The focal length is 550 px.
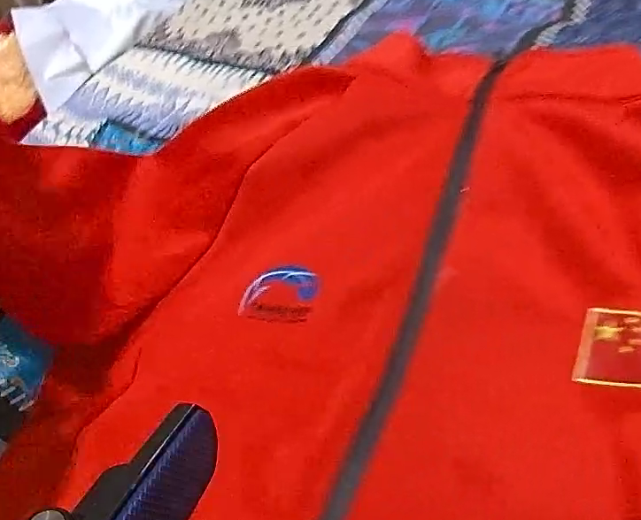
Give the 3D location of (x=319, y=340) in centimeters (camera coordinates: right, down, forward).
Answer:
(-0.1, 4.2, 28.4)

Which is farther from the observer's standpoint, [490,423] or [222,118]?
[222,118]

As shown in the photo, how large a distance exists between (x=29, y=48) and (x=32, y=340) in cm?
40.2

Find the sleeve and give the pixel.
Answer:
(24, 198)

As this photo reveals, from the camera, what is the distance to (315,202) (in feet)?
1.139

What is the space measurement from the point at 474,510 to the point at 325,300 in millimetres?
141

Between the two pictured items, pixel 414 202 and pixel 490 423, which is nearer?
pixel 490 423

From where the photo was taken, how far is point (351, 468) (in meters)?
0.229

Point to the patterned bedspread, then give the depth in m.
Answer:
(616, 2), 0.449 m

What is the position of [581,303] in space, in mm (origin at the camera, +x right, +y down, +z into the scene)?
(124, 22, 239)

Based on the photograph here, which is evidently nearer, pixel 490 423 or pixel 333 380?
pixel 490 423

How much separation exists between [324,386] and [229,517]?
80 mm

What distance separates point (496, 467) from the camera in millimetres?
208

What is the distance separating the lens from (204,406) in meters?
0.290

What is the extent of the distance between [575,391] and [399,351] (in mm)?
85

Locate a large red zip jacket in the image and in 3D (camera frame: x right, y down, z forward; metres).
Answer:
(458, 340), at (0.064, 0.038, 0.249)

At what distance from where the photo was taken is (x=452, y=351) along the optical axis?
0.246 metres

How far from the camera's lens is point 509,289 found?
25.5cm

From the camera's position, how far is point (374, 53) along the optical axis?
1.264 ft

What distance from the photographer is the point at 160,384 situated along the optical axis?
32.1cm
